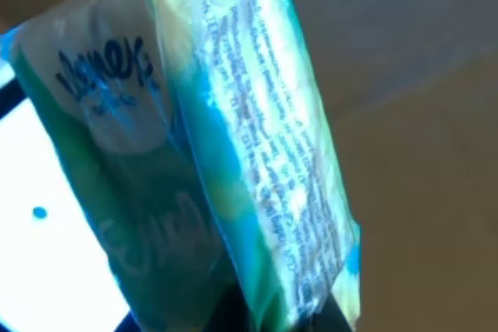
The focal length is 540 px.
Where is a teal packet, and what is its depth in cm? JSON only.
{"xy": [162, 69], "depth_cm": 7.0}
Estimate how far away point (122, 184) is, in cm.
8.2
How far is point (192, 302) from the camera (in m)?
0.089
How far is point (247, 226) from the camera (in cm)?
7.4
